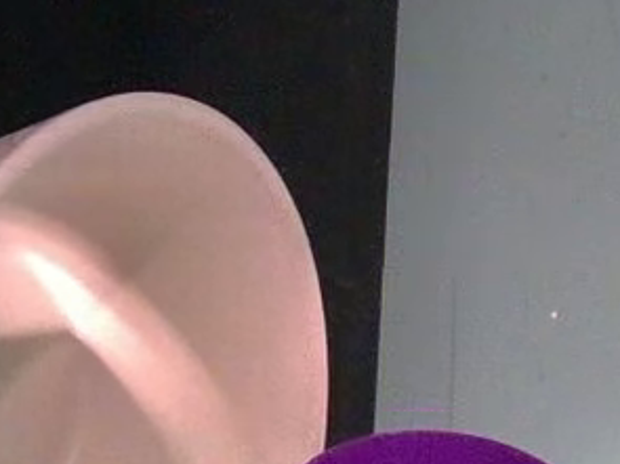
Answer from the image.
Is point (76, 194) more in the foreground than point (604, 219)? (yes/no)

yes

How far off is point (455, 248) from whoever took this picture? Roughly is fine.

76 cm

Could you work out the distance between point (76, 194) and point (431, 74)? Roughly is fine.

63 cm

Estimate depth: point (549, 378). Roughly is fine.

70 cm

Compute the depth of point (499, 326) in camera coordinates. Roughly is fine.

73 cm

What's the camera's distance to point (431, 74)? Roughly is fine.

79 cm

